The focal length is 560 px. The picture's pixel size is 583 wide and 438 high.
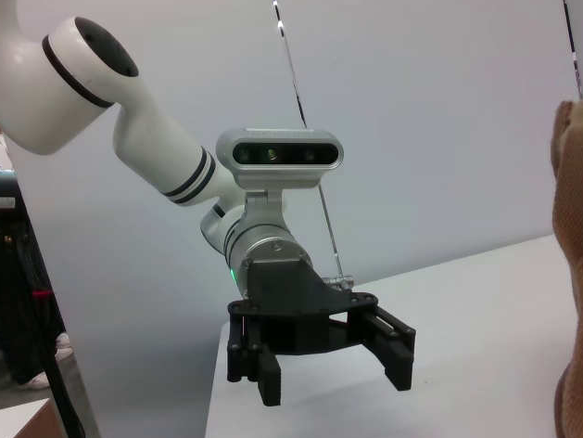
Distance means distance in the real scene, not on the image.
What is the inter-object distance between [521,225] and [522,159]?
9.7cm

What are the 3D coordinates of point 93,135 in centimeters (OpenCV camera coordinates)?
(-27.6, -11.7, 79.0)

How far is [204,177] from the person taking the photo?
537 millimetres

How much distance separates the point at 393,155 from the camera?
813 mm

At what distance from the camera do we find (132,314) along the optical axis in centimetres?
83.3

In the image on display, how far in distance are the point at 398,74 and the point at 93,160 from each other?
0.445m

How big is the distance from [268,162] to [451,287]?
38.3 cm

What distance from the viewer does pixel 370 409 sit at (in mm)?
458

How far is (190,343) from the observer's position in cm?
84.3

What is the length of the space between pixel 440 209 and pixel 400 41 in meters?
0.246

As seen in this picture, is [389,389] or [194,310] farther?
[194,310]

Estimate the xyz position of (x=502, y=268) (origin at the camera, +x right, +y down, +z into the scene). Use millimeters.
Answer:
(275, 65, 731)

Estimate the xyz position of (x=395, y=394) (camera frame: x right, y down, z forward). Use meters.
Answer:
(0.087, 0.148, 0.472)

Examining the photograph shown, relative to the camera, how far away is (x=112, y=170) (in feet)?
2.620

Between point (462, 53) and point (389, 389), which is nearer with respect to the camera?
point (389, 389)

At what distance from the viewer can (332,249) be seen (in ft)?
2.731

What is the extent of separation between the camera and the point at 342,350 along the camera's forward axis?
1.950 ft

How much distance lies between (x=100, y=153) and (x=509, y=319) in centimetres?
57.1

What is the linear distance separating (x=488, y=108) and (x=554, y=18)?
0.150 meters

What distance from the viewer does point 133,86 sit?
0.465m

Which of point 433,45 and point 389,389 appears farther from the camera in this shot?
point 433,45
